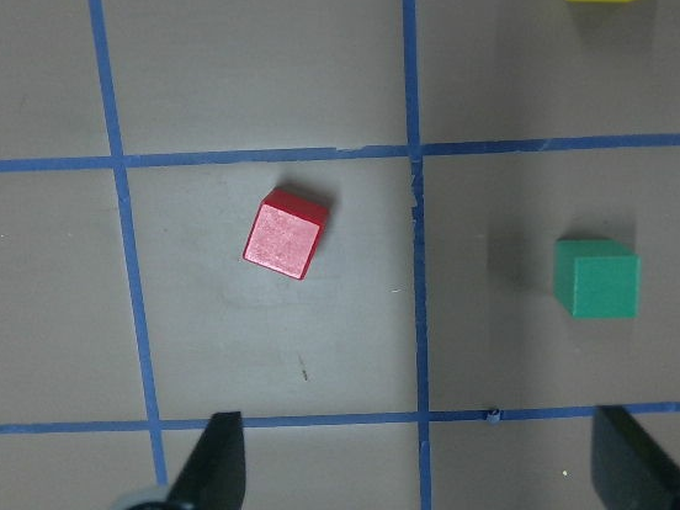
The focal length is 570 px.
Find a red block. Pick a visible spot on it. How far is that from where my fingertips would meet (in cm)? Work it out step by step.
Where the fingertips would meet: at (413, 421), depth ~ 16.0 cm
Red block: at (287, 227), depth ~ 42.1 cm
Ahead = object depth - fingertip depth = 42.1 - 16.0 = 26.1 cm
Right of the fingertips ~ -7.2 cm
Down from the fingertips ~ -5.0 cm
Distance = sqrt(ahead**2 + right**2 + down**2) = sqrt(26.1**2 + (-7.2)**2 + (-5.0)**2) = 27.5 cm
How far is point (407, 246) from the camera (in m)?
0.476
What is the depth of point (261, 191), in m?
0.466
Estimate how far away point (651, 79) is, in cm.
44.4
